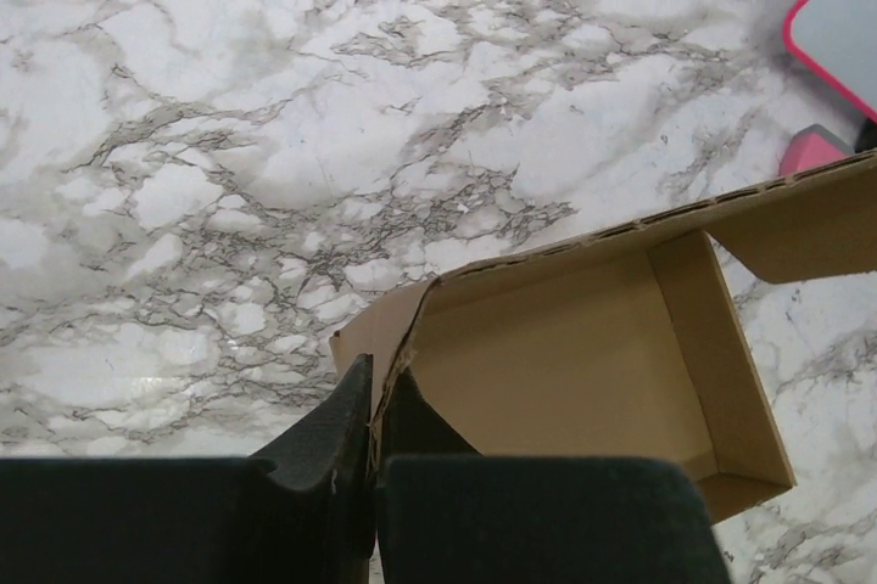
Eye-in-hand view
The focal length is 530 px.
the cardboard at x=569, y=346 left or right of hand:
right
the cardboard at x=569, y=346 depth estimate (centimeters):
38.1
